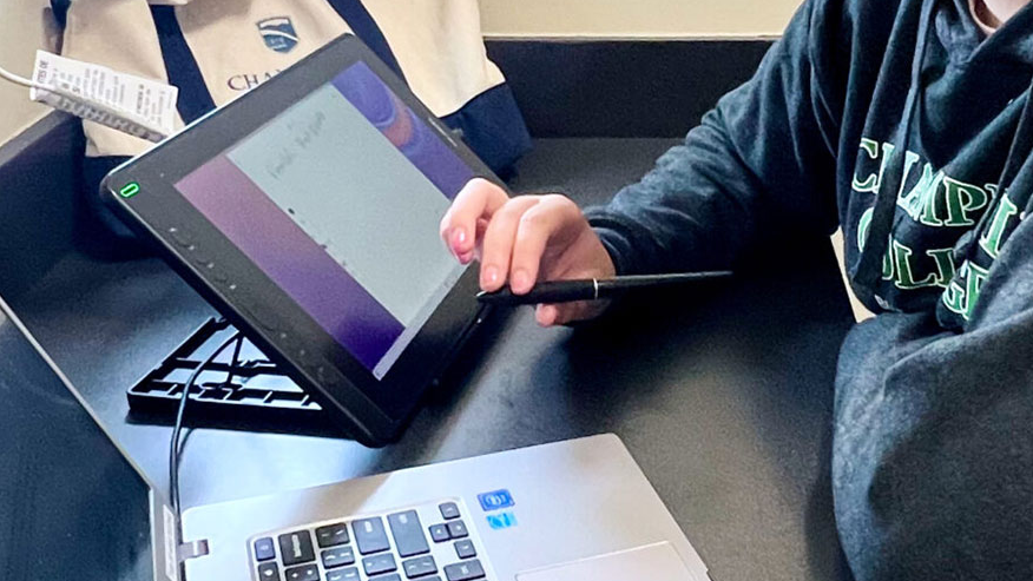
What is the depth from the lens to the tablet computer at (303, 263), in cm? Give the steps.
Edges: (125, 162), (399, 435)
Real span across the view ≈ 23.9 cm
Apparent span = √((399 − 125)² + (435 − 162)²) = 387 px
Focal length ≈ 1330 px
Depth = focal length × real span ÷ apparent span = 1330 × 23.9 ÷ 387 = 82.1 cm
